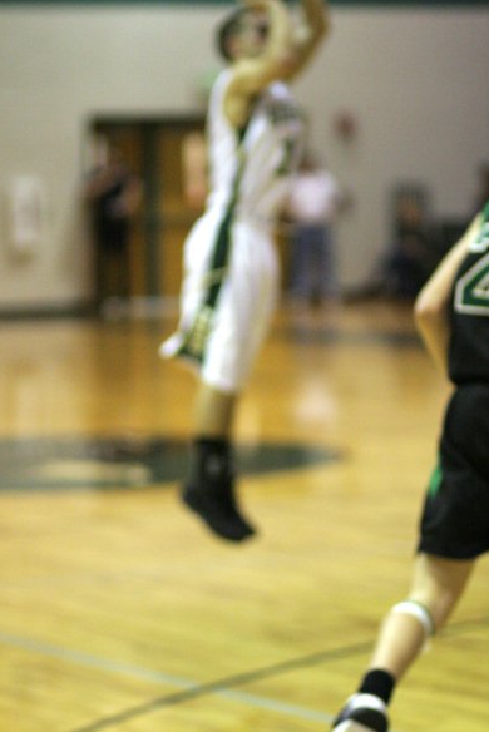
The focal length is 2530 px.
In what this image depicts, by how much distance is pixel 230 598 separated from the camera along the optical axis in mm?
6861

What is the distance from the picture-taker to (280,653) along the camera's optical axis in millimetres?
5931

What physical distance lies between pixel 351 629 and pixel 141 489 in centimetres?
351

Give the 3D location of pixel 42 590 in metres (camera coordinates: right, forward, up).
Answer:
(-0.56, 6.99, -0.62)

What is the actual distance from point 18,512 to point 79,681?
3481mm

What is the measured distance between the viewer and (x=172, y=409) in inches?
541

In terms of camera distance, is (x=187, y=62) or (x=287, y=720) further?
(x=187, y=62)

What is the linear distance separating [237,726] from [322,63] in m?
23.9

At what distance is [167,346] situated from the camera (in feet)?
24.5

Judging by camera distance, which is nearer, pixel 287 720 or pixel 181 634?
pixel 287 720

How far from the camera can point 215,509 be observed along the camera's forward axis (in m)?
7.26

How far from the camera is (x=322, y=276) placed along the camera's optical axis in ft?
95.0

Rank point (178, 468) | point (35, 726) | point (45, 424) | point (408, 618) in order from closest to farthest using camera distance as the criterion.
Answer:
point (408, 618) < point (35, 726) < point (178, 468) < point (45, 424)

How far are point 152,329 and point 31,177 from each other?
4.20 m

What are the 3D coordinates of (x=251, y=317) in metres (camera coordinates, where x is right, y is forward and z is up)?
(0.02, 7.59, 0.14)

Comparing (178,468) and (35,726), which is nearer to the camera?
(35,726)

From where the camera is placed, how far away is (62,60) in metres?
26.9

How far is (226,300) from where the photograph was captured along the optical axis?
7539 mm

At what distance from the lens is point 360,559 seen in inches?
301

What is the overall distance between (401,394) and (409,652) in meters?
10.7

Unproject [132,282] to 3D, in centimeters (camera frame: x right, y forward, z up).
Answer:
(-126, 2843, 94)

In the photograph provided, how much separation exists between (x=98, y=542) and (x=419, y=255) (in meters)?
21.5

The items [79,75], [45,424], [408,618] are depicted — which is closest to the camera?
[408,618]
